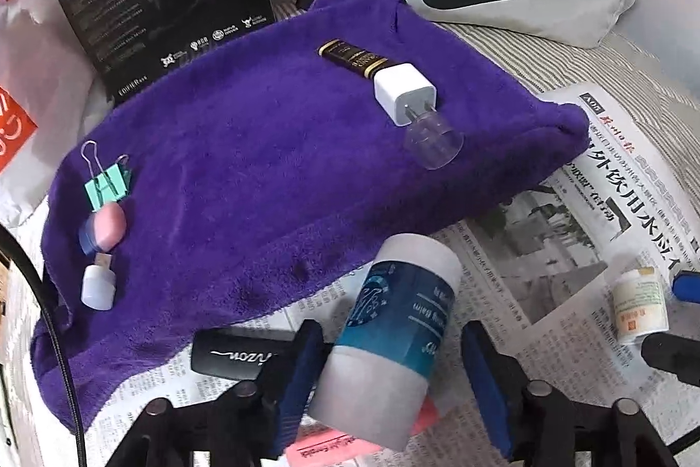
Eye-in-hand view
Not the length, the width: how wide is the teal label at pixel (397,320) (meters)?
0.032 meters

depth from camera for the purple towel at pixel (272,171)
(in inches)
6.7 inches

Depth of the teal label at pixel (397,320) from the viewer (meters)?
0.098 meters

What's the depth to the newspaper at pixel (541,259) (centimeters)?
14.8 centimeters

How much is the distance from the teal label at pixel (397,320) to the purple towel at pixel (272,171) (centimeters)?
12.2 centimeters

